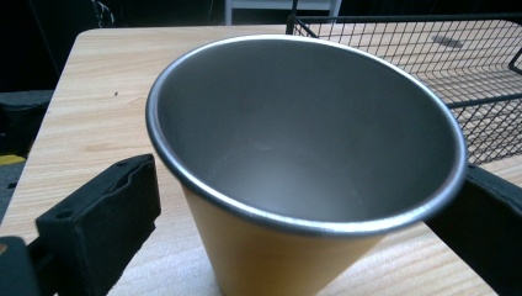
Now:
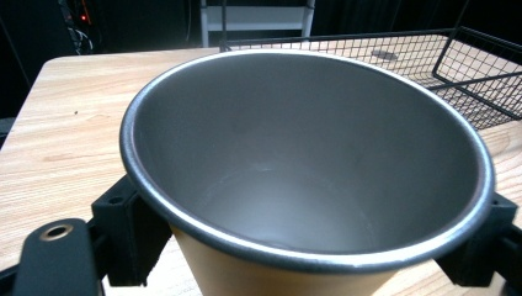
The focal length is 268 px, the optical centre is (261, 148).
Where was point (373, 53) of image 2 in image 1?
[436, 40]
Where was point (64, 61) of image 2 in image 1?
[98, 33]
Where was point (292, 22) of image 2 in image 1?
[320, 2]
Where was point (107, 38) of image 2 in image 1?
[128, 12]
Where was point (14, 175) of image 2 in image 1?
[54, 167]
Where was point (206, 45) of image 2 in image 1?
[229, 23]
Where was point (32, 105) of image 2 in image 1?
[68, 83]
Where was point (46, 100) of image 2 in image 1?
[82, 78]
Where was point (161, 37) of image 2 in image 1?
[184, 13]
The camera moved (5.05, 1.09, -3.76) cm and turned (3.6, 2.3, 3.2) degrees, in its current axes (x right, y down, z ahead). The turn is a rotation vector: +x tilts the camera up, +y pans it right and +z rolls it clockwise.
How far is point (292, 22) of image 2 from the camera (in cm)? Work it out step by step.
Same point in image 1: (320, 2)
Lens distortion: small
With the camera's turn undone = (320, 2) rotated by (-3.6, -2.3, -3.2) degrees = (300, 21)
Shift in x = 300 - 292 = 8 px, too small to triangulate
Depth by eye ≈ 183.6 cm
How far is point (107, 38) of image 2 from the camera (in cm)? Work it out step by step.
Same point in image 1: (128, 12)
Lens distortion: small
With the camera's turn undone = (128, 12) rotated by (-3.6, -2.3, -3.2) degrees = (111, 38)
Shift in x = 111 - 107 = 4 px, too small to triangulate
Depth by eye ≈ 162.9 cm
